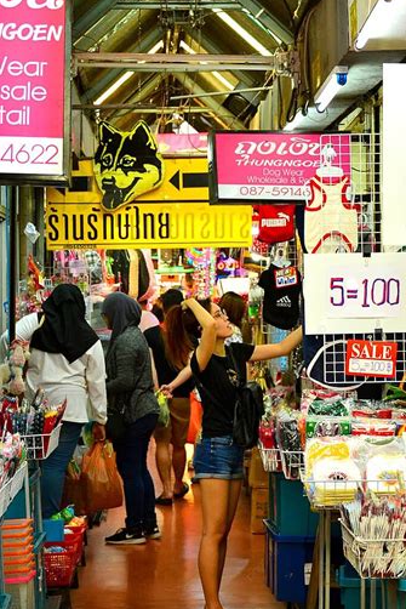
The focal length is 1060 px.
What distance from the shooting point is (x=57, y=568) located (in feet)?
21.1

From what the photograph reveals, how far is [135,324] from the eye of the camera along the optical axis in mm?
8279

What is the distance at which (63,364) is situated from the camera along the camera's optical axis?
264 inches

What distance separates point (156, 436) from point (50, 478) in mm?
3198

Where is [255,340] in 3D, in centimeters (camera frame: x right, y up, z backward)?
(52, -36, -1059)

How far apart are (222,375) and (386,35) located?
6.59 ft

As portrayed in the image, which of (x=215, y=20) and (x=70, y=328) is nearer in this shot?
(x=70, y=328)

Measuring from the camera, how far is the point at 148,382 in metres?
8.22

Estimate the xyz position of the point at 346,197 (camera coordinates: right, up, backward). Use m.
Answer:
(0.77, 0.58, -5.70)

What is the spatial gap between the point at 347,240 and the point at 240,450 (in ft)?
4.19

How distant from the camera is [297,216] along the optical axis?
628cm

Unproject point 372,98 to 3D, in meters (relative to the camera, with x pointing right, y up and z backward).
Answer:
(1.08, 1.31, -6.72)

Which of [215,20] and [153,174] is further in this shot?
[215,20]

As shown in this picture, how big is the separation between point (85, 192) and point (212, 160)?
7.00 ft

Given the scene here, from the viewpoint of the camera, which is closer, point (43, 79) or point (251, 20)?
point (43, 79)

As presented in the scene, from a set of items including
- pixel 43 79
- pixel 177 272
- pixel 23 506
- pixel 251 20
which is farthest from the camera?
pixel 177 272

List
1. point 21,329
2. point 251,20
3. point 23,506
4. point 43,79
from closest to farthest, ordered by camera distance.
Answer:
point 43,79 < point 23,506 < point 21,329 < point 251,20

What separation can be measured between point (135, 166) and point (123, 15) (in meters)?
3.50

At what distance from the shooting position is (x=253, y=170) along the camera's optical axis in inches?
273

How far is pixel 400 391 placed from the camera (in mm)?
5902

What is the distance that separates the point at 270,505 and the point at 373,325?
130 centimetres

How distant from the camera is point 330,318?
5.47 m

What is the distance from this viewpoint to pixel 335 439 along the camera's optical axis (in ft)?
15.2
